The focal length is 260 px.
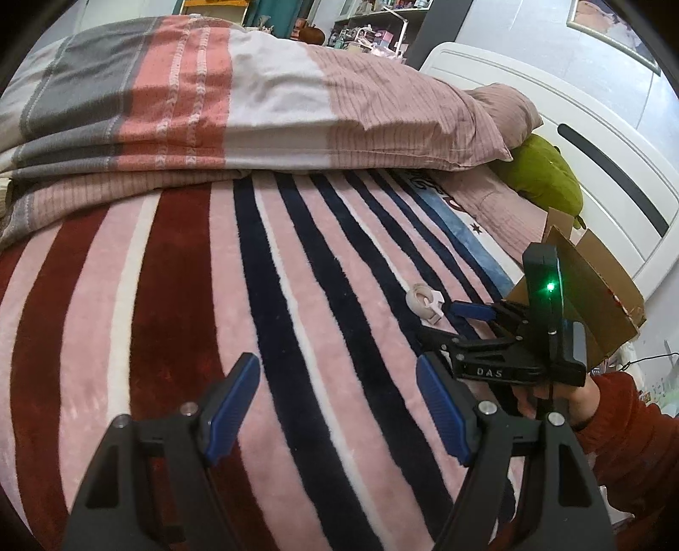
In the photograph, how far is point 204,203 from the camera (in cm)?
29.5

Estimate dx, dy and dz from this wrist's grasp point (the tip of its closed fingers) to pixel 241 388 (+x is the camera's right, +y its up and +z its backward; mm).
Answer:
(-38, -5, 38)

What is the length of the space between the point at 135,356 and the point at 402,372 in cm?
22.5

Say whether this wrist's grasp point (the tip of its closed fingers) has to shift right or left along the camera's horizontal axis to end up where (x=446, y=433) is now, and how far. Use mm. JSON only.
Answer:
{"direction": "right", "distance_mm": 39}

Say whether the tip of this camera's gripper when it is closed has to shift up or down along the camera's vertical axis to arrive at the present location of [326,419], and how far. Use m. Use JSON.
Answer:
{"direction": "down", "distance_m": 0.062}

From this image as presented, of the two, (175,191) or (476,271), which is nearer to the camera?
(175,191)

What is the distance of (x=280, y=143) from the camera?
0.335 metres

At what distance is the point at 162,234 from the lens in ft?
0.777

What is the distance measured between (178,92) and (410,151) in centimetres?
41.3

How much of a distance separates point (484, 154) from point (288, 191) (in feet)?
1.400

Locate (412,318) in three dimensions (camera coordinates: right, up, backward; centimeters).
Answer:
(8.0, -3.3, -26.9)

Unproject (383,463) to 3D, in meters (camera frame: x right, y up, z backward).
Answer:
(0.034, -0.130, -0.158)

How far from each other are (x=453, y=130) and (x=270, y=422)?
0.589m

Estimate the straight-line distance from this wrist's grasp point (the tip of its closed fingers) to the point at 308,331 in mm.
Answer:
92

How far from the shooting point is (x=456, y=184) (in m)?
0.552

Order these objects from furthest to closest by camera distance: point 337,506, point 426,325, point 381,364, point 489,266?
point 489,266, point 426,325, point 381,364, point 337,506

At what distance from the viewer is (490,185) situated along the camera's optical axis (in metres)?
0.534

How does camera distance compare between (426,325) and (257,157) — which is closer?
(426,325)

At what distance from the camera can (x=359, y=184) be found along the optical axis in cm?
46.7

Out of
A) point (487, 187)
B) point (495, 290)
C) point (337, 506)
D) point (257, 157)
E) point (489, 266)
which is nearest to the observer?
point (337, 506)

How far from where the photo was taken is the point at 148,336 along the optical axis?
0.534 feet

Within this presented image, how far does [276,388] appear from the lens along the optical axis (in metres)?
0.176

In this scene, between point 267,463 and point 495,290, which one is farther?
point 495,290

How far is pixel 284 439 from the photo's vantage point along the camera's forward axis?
152 mm

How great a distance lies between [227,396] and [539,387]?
23.3 cm

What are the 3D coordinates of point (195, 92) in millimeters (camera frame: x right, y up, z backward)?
(-199, 274, -247)

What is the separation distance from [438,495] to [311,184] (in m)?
0.449
